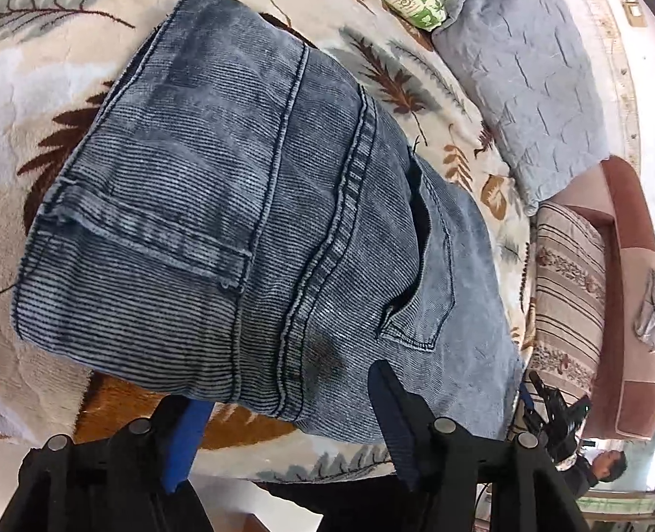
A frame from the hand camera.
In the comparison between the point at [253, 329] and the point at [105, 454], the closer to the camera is the point at [105, 454].
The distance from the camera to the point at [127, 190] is 6.7 centimetres.
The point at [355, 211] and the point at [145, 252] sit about 8.2 centimetres from each other.
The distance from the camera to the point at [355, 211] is 12.2 centimetres.
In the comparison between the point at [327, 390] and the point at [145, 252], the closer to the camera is the point at [145, 252].
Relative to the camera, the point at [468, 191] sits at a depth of 38.5 centimetres.
